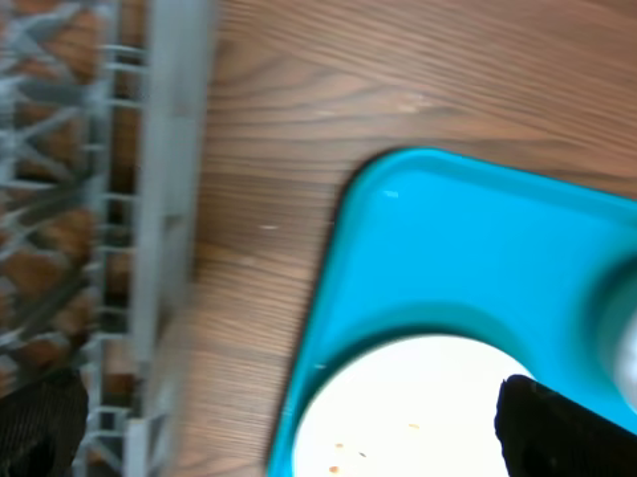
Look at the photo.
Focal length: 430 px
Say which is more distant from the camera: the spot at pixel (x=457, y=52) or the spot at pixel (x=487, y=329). The spot at pixel (x=487, y=329)
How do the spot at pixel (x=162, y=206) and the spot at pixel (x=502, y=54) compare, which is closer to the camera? The spot at pixel (x=162, y=206)
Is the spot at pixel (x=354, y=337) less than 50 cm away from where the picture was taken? Yes
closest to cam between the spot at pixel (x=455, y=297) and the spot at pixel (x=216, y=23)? The spot at pixel (x=216, y=23)
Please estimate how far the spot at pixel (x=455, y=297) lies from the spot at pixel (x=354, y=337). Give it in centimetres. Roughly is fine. About 8 cm
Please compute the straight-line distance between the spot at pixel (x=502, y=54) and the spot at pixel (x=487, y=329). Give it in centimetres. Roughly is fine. About 19 cm
